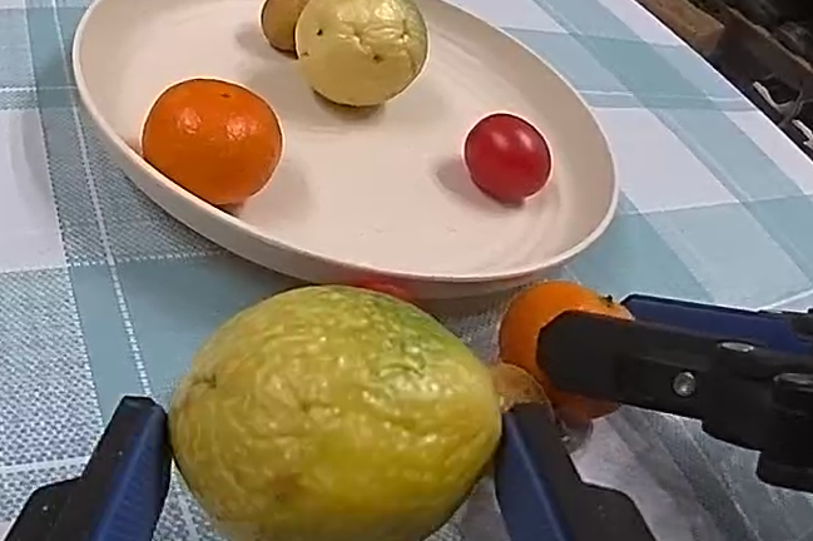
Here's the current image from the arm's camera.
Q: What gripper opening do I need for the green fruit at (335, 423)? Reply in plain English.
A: Roughly 1.8 in.
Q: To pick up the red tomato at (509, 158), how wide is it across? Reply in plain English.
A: Looks like 1.4 in.
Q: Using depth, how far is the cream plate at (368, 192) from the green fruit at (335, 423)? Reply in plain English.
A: 7.0 in or so.
